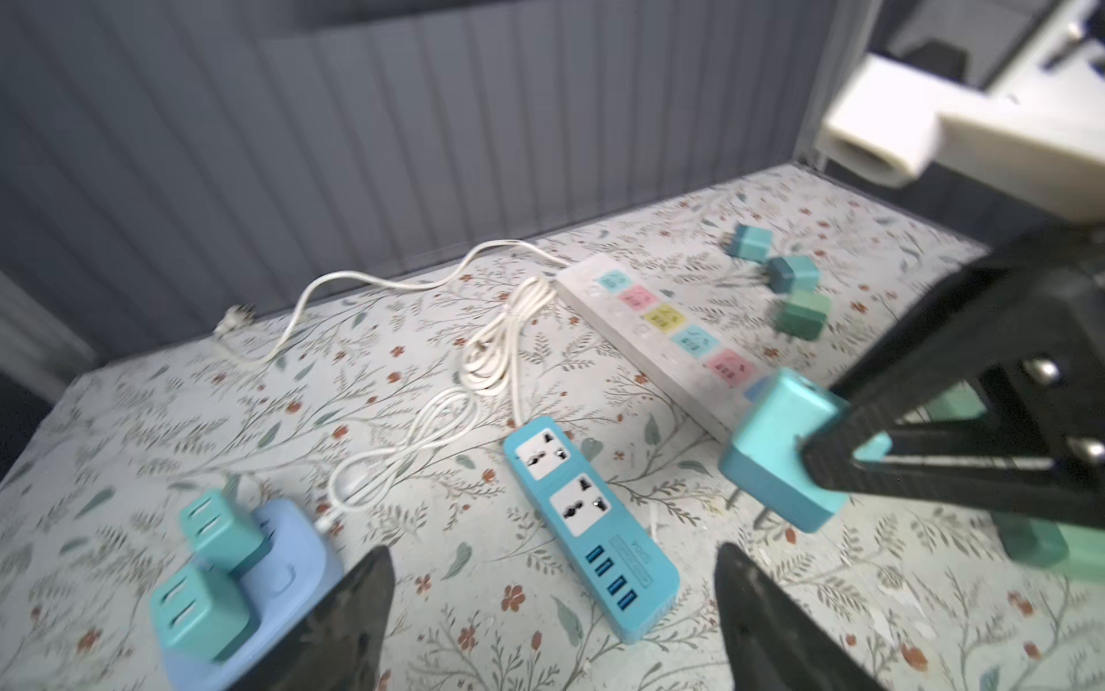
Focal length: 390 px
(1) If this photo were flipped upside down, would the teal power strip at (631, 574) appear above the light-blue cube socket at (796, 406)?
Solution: Yes
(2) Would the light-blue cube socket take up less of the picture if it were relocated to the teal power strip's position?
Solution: Yes
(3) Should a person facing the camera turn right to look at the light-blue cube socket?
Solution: No
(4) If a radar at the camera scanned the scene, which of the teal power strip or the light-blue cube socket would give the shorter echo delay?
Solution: The light-blue cube socket
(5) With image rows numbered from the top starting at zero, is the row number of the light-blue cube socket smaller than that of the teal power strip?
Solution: Yes
